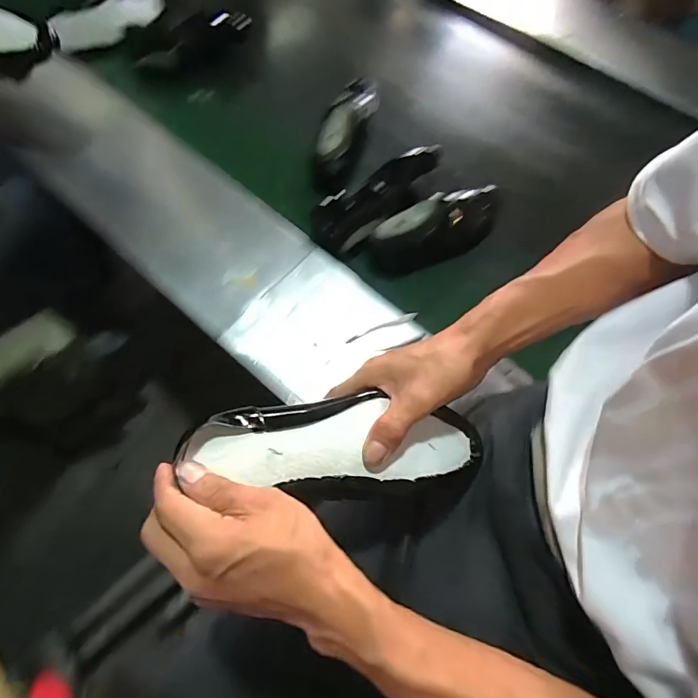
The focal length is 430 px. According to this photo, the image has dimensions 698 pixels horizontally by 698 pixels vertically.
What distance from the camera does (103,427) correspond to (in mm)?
1311

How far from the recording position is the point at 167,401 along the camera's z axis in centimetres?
141.2

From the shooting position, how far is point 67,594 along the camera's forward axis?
4.064 ft

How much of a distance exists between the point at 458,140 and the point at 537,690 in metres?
0.914

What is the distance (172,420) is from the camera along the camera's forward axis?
4.776ft

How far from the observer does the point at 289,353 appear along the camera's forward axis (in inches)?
25.84

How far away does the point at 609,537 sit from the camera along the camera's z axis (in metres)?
0.308

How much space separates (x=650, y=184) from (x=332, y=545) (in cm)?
36.1

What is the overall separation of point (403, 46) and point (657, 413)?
99.8cm

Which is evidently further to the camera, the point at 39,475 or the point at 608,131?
the point at 39,475

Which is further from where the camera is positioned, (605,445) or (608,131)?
(608,131)

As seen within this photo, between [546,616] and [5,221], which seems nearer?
[546,616]

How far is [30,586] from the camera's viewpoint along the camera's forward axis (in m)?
1.197

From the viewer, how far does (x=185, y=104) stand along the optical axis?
1035mm

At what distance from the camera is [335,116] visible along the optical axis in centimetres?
82.0

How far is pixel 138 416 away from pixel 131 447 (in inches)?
4.02

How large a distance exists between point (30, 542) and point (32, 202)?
3.143 feet

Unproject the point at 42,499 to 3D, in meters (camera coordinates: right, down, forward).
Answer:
(-0.896, 0.439, 1.287)

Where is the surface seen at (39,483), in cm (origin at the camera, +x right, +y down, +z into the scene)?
(-90.1, 39.0, 128.2)

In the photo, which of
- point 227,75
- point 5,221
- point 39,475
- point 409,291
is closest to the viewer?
point 409,291

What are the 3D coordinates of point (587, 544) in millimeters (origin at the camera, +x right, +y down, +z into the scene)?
(172, 141, 313)

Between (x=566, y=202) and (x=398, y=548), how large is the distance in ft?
2.215

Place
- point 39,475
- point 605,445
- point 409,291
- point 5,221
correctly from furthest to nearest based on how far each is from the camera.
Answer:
point 39,475 → point 5,221 → point 409,291 → point 605,445
